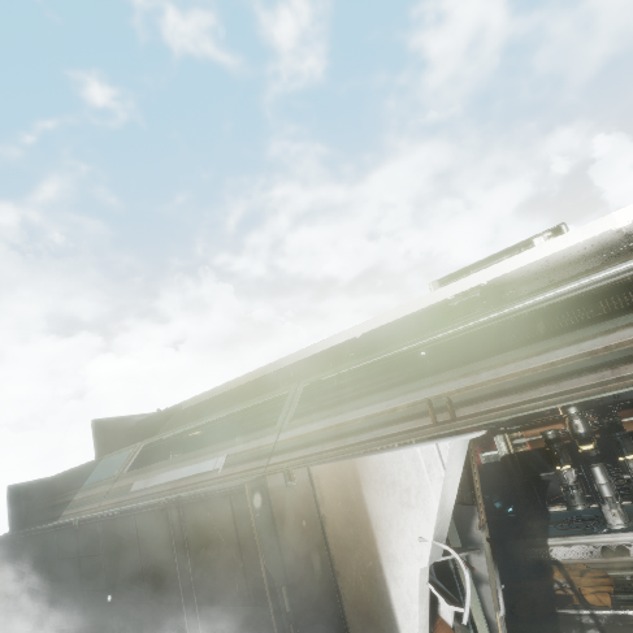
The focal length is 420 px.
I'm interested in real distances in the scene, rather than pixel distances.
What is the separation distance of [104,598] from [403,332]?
5.22 metres

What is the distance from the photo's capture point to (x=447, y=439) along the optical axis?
2239 mm

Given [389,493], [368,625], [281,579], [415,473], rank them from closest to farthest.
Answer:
1. [415,473]
2. [389,493]
3. [368,625]
4. [281,579]

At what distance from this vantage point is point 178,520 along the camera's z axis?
14.4 ft

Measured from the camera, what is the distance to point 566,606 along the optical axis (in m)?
6.15

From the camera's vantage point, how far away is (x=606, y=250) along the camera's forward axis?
4471 mm

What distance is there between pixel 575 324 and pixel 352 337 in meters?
3.86

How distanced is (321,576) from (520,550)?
653 centimetres

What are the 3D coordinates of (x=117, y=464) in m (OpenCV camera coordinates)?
(-3.36, 2.53, 6.87)

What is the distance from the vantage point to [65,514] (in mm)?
6673

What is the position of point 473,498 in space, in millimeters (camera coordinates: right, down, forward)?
(1124, 1315, 2932)

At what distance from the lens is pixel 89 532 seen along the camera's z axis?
5496mm

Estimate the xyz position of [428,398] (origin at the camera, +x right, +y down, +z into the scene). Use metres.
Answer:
(0.92, 0.69, 3.42)

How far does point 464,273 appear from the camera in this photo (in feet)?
28.2

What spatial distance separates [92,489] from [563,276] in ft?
24.6

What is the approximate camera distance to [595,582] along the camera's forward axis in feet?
21.3

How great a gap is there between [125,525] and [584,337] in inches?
208

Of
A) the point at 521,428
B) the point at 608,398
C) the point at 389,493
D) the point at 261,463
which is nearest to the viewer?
the point at 389,493

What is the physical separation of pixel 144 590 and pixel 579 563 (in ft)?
24.1

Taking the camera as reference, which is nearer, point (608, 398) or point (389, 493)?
point (389, 493)

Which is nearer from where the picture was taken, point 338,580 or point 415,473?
point 415,473

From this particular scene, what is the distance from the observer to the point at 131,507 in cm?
493

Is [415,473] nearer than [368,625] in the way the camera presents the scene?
Yes
